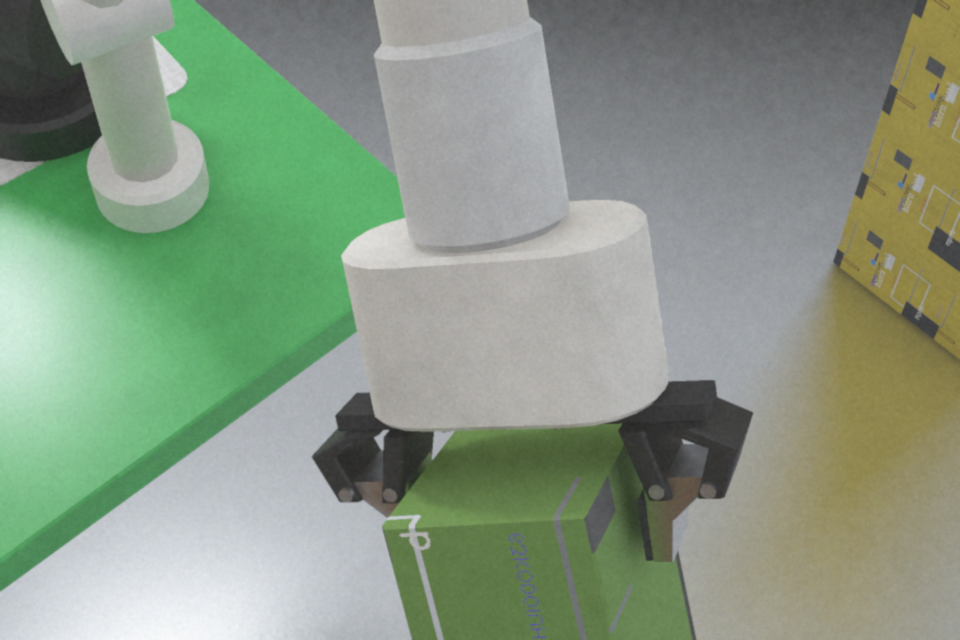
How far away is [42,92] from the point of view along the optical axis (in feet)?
3.250

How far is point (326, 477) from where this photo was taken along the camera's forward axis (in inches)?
19.10

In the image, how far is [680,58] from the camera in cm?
232.3

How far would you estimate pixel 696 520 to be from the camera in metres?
1.891

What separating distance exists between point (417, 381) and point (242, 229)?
55.2cm

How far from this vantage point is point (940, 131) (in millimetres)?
1805

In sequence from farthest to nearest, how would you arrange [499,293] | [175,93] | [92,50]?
1. [175,93]
2. [92,50]
3. [499,293]

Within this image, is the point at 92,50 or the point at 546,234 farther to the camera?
the point at 92,50

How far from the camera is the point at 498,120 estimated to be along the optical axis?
0.420 m

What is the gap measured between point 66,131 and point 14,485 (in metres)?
0.239

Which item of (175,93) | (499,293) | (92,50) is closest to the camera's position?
(499,293)

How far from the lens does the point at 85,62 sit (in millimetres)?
879

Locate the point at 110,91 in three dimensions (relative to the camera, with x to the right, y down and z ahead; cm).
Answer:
(-20.9, -12.9, 89.1)

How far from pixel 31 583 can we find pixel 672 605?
1474mm

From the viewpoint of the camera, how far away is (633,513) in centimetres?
47.2

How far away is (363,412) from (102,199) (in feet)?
1.738

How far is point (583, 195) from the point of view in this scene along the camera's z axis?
217.4cm

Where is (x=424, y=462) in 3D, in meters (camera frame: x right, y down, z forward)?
(-0.017, 0.045, 0.492)

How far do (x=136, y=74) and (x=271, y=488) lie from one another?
1.084 metres

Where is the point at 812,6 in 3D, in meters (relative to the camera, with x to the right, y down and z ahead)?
(0.504, -0.476, 2.387)

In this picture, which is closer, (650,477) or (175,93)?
(650,477)

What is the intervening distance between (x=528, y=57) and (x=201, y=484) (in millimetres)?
1556
